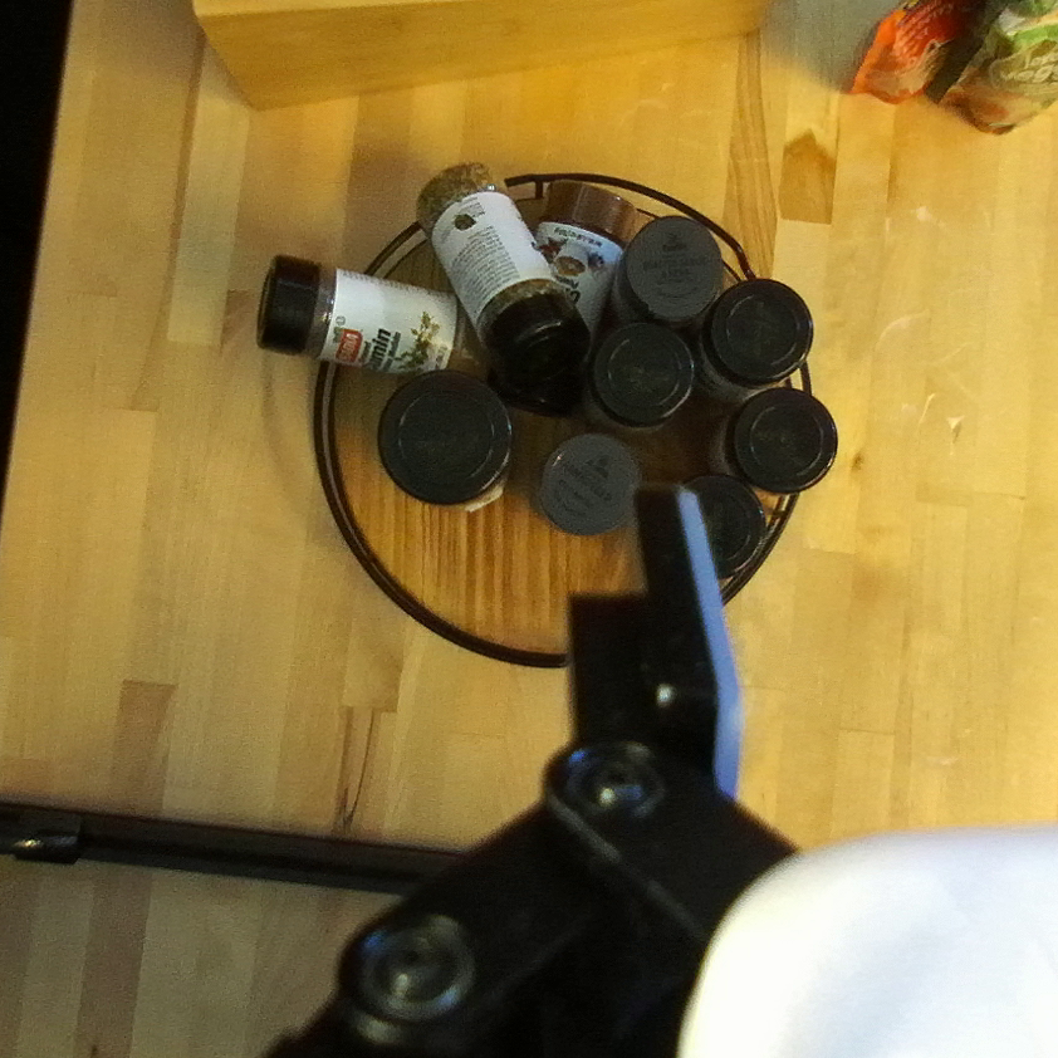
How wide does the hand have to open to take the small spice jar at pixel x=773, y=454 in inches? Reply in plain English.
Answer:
A grasp on the small spice jar at pixel x=773, y=454 requires a jaw opening of about 1.8 in.
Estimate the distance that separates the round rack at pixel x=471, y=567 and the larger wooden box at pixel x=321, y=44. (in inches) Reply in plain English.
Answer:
A straight line from the round rack at pixel x=471, y=567 to the larger wooden box at pixel x=321, y=44 would be 10.4 in long.
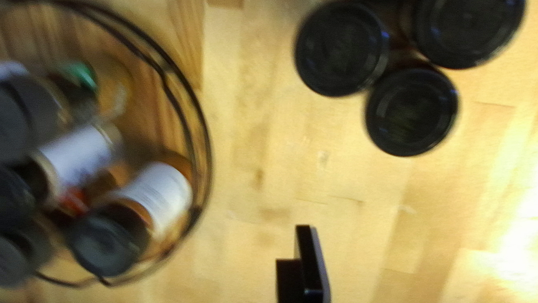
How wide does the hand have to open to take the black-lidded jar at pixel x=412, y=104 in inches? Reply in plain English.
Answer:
A grasp on the black-lidded jar at pixel x=412, y=104 requires a jaw opening of about 1.6 in.
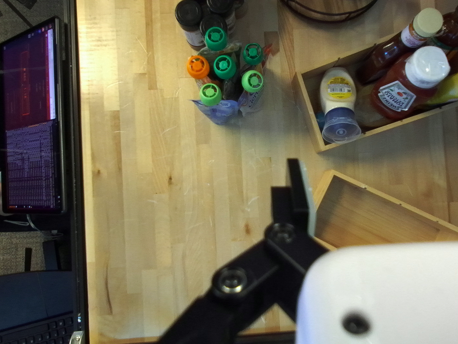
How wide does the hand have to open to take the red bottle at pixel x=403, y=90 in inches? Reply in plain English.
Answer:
A grasp on the red bottle at pixel x=403, y=90 requires a jaw opening of about 2.8 in.
